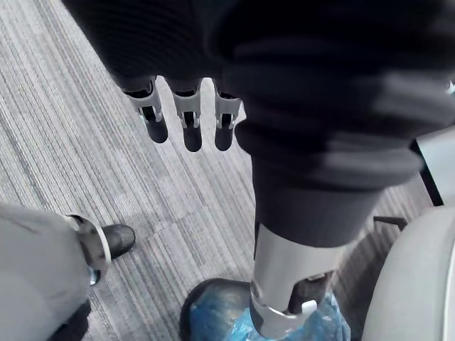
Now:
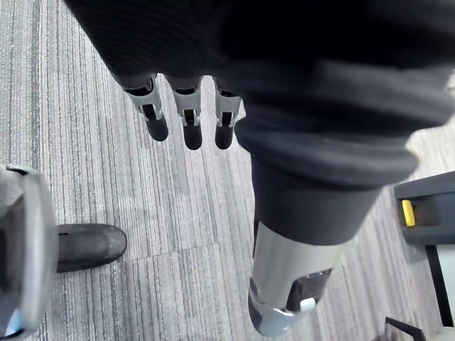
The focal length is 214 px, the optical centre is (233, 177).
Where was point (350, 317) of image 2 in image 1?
hidden
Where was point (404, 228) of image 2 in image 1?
hidden
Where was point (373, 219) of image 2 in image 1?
hidden
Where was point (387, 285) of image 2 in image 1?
hidden
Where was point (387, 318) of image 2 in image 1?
[374, 217]
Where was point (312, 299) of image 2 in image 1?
on the gripper
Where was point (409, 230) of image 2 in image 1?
hidden
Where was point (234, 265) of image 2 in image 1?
[226, 218]
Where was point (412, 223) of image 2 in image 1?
hidden
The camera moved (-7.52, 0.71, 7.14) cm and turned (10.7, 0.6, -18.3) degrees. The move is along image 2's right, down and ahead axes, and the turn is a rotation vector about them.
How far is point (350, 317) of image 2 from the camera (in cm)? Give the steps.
Match in image 1: hidden, so can't triangulate
Depth by eye ≈ 63.6 cm
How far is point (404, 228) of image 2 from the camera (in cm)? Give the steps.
Match in image 1: hidden, so can't triangulate
Depth by eye ≈ 101.4 cm
